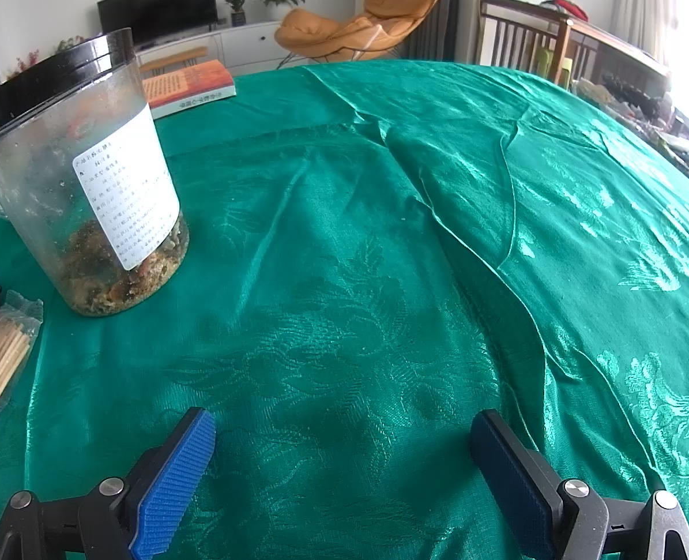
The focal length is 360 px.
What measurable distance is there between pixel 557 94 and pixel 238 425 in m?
0.621

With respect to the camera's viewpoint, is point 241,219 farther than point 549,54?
No

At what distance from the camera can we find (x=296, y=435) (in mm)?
111

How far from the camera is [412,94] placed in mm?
348

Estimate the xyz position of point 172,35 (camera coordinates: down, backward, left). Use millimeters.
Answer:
(-1832, -1936, 1223)

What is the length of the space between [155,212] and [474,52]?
244.8cm

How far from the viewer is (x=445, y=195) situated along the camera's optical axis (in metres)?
0.203

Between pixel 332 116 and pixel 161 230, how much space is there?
0.201m

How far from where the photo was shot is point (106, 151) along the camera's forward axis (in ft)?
0.351

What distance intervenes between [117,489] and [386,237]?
156 millimetres

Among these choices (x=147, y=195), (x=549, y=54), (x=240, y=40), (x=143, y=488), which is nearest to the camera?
(x=143, y=488)

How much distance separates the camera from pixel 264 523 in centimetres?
9.0

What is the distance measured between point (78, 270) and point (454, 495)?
0.175 meters

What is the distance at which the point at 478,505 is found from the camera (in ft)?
0.303

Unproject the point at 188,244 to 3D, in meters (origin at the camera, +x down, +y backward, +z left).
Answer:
(-0.020, -0.178, 0.083)

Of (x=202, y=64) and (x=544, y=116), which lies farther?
(x=202, y=64)

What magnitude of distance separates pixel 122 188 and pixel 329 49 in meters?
1.746

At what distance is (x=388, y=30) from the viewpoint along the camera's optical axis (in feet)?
5.129

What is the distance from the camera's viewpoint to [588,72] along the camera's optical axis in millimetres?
1989

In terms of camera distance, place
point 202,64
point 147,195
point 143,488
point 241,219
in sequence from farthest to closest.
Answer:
point 202,64
point 241,219
point 147,195
point 143,488

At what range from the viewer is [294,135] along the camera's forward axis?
26.4cm

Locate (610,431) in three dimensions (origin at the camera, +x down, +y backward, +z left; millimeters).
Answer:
(57, -104, -108)

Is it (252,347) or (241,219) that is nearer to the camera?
(252,347)
